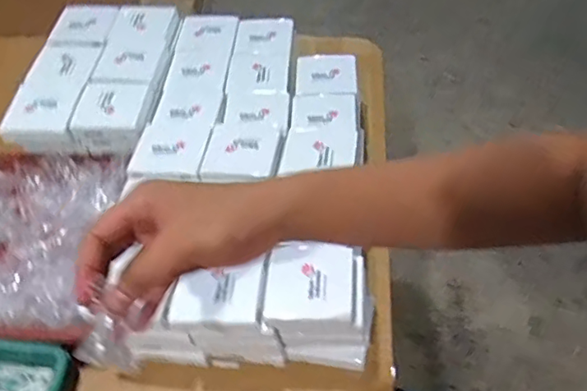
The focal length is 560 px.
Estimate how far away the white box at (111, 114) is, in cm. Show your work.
Endpoints: (71, 118), (149, 118)
True span ≈ 10.3 cm
Span in the image = 149 − 71 = 78 px
Distance = focal length × true span ÷ span in the image = 560 × 10.3 ÷ 78 = 73.9 cm
